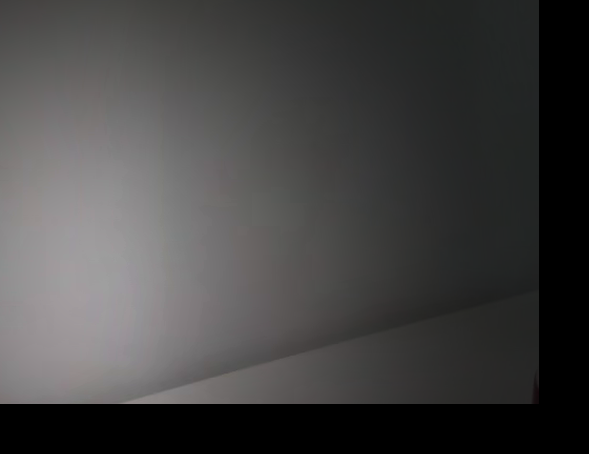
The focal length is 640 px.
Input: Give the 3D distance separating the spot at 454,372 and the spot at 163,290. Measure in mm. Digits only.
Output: 224
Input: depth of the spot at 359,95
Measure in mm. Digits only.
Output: 523
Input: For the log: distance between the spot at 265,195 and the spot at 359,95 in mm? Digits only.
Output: 115
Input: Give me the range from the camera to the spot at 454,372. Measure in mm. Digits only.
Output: 477
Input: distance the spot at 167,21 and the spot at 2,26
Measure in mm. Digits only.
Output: 108
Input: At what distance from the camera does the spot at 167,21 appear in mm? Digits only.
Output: 456
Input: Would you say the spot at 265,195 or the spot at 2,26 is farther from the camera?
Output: spot at 265,195
